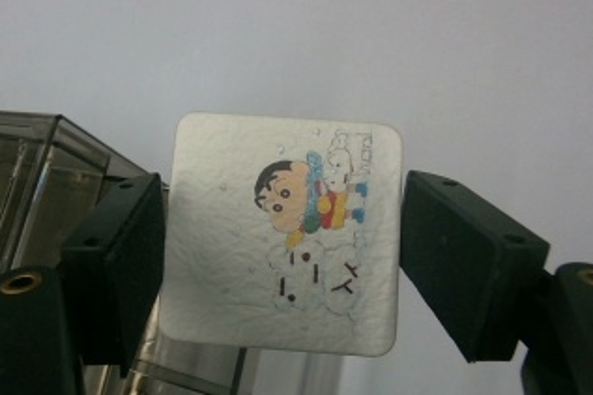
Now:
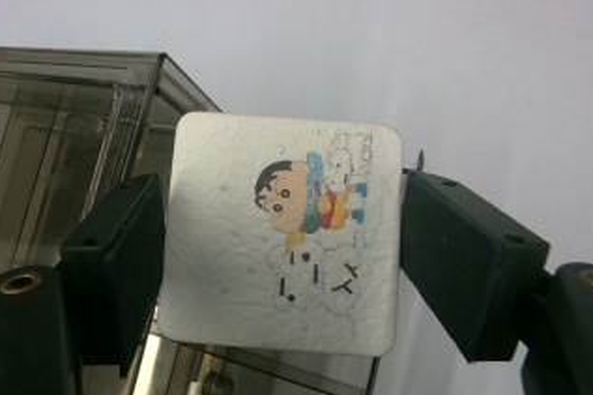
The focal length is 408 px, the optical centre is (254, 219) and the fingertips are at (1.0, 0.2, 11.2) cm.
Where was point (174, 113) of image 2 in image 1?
[73, 159]
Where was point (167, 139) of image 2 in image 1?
[68, 178]
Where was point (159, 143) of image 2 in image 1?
[62, 184]
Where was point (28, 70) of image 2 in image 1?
out of view
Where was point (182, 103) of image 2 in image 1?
[81, 151]
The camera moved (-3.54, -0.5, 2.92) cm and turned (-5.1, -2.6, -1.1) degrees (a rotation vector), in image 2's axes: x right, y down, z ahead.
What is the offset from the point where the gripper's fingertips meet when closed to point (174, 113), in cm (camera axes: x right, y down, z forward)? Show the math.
In image 1: (73, 159)
Lens distortion: small
Corrected for the turn = (73, 159) rotated by (5.1, 2.6, 1.1) degrees = (93, 119)
Disparity in x = 93 − 174 = -81 px
Pixels from centre = 93 − 254 = -161 px
Depth = (focal length × move right − pixels from centre × move ahead) / disparity = (408 × (-3.54) − (-161) × 2.92) / (-81) = (-1444.32 − (-470.12)) / (-81) = -974.2 / (-81) = 12.0 cm
Right of the camera = (x − centre x) × depth / focal length = (174 − 254) × 12.0 / 408 = -2.4 cm
Down from the camera = (y − centre y) × depth / focal length = (113 − 219) × 12.0 / 408 = -3.1 cm
From the fingertips = (right, down, depth) − fingertips = (-2.4, -3.1, 12.0) − (1.0, 0.2, 11.2) = (-3.4, -3.3, 0.8) cm
Would the fingertips close on that exact spot? no
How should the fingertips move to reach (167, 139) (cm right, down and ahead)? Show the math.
In image 1: (68, 178)
Lens distortion: small
Corrected for the turn = (68, 178) rotated by (5.1, 2.6, 1.1) degrees = (89, 139)
Disparity in x = 89 − 167 = -78 px
Pixels from centre = 89 − 254 = -165 px
Depth = (focal length × move right − pixels from centre × move ahead) / disparity = (408 × (-3.54) − (-165) × 2.92) / (-78) = (-1444.32 − (-481.8)) / (-78) = -962.52 / (-78) = 12.3 cm
Right of the camera = (x − centre x) × depth / focal length = (167 − 254) × 12.3 / 408 = -2.6 cm
Down from the camera = (y − centre y) × depth / focal length = (139 − 219) × 12.3 / 408 = -2.4 cm
From the fingertips = (right, down, depth) − fingertips = (-2.6, -2.4, 12.3) − (1.0, 0.2, 11.2) = (-3.6, -2.6, 1.1) cm
Would the fingertips close on that exact spot? no
